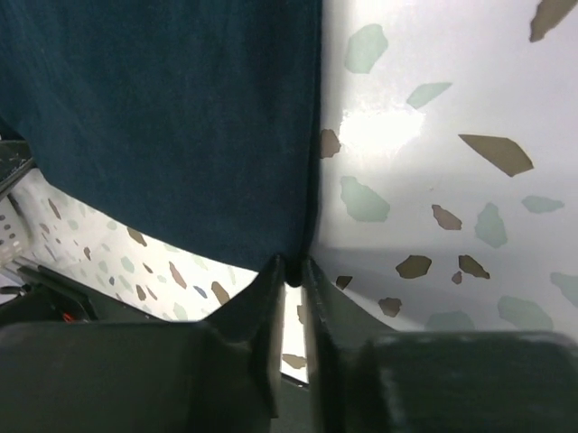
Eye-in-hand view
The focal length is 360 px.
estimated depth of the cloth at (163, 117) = 6.0in
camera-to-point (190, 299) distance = 9.3in
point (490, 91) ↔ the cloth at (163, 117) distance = 4.9in
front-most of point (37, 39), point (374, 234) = point (374, 234)
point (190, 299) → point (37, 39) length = 6.7in
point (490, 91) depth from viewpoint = 3.3in
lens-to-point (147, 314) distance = 11.7in
